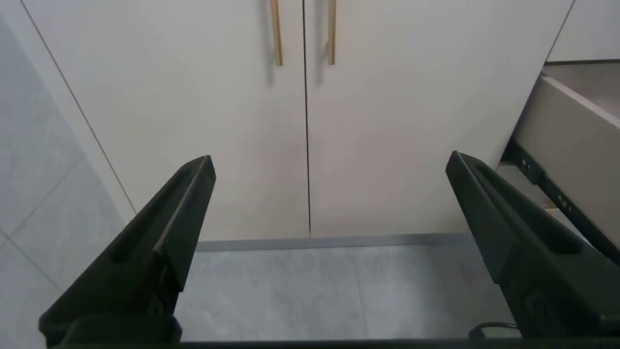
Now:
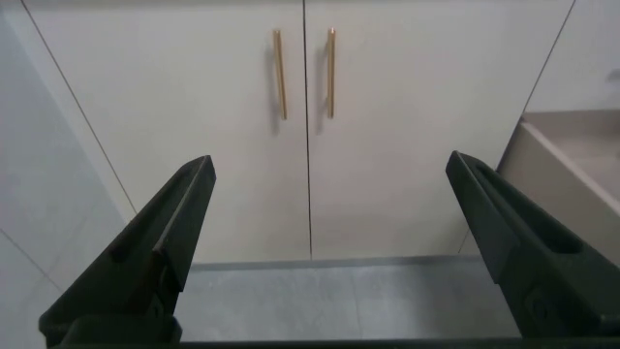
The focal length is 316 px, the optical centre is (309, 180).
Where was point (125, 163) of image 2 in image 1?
[106, 122]
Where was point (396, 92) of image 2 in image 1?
[405, 37]
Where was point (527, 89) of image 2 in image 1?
[551, 35]
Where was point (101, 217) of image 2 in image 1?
[79, 183]
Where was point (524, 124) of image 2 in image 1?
[546, 78]
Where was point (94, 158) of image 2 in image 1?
[71, 116]
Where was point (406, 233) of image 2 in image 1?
[412, 207]
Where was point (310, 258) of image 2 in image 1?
[309, 236]
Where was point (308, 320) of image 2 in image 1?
[307, 302]
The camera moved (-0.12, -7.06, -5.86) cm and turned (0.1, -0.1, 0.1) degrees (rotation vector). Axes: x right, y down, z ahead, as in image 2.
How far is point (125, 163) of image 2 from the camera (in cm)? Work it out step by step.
Same point in image 1: (106, 122)
Lens distortion: small
Corrected for the turn = (106, 122) rotated by (-0.1, 0.1, -0.1) degrees = (107, 123)
Shift in y = 123 - 163 = -40 px
Pixels from centre = 123 - 180 = -57 px
Depth = (focal length × move down - pixels from centre × move ahead) / shift = (316 × (-7.06) - (-57) × (-5.86)) / (-40) = (-2230.96 - 334.02) / (-40) = -2564.98 / (-40) = 64.1 cm
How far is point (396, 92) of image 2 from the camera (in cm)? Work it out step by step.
Same point in image 1: (405, 37)
Lens distortion: small
Corrected for the turn = (405, 37) rotated by (-0.1, 0.1, -0.1) degrees = (405, 37)
Shift in y = 37 - 92 = -55 px
Pixels from centre = 37 - 180 = -143 px
Depth = (focal length × move down - pixels from centre × move ahead) / shift = (316 × (-7.06) - (-143) × (-5.86)) / (-55) = (-2230.96 - 837.98) / (-55) = -3068.94 / (-55) = 55.8 cm
